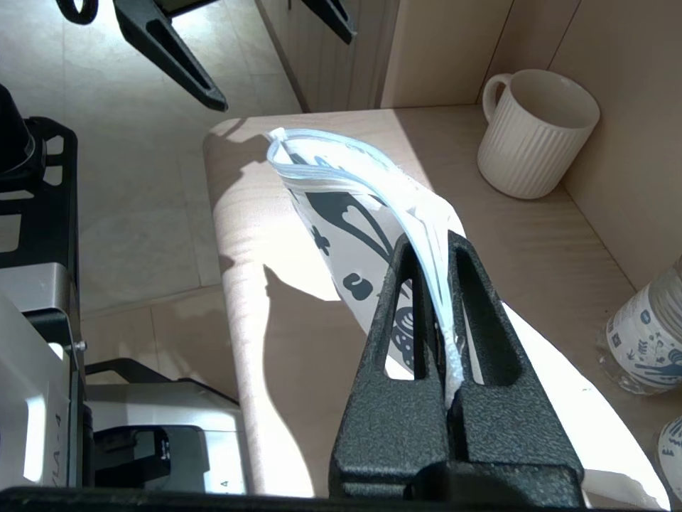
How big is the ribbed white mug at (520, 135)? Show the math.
Actual size ~ 12.2 cm
Edge pixels: (490, 182), (560, 75)
Size in the image = sqrt((560 - 490)**2 + (182 - 75)**2) = 128 px
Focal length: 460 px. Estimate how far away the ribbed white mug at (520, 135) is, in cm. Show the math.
Depth = focal length * actual size / size in the image = 460 * 12.2 / 128 = 43.8 cm
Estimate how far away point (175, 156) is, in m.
1.46
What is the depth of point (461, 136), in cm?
51.6
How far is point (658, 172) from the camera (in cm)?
38.7
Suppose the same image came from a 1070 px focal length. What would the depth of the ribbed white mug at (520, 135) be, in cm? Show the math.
Depth = focal length * actual size / size in the image = 1070 * 12.2 / 128 = 102.0 cm
